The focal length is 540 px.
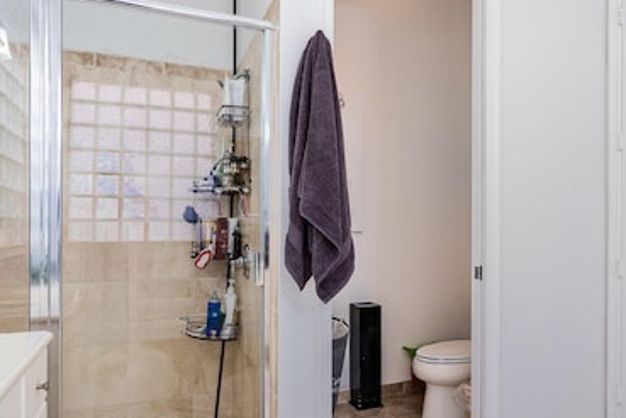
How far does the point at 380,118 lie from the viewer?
3303mm

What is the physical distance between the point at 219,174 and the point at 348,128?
1219 millimetres

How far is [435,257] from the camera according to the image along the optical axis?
343cm

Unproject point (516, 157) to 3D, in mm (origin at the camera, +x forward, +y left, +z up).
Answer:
(2283, -910, 231)

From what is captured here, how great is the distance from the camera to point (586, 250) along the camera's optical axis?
7.87 feet

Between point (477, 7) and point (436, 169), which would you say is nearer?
point (477, 7)

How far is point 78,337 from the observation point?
2003 millimetres

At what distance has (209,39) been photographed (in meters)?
2.16

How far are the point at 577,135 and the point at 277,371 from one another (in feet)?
5.66

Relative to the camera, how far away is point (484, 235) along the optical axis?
2.24m

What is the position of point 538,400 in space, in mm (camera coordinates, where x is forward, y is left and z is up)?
(2295, -1031, -872)

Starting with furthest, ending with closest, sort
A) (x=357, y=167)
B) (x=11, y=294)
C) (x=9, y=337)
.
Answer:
(x=357, y=167) → (x=11, y=294) → (x=9, y=337)

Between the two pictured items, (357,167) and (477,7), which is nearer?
(477,7)

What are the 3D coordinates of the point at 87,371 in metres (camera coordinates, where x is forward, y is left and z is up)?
(2.03, 0.78, -0.58)

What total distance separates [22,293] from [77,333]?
0.23 m

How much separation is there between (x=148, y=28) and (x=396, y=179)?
1.73 meters

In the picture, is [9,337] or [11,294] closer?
[9,337]

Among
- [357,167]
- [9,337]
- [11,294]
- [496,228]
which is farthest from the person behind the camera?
[357,167]

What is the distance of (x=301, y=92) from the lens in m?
1.93

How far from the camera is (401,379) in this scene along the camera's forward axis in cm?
331

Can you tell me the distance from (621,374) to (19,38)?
2781mm

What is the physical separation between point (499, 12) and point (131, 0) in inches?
57.7

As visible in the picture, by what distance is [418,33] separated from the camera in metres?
3.42
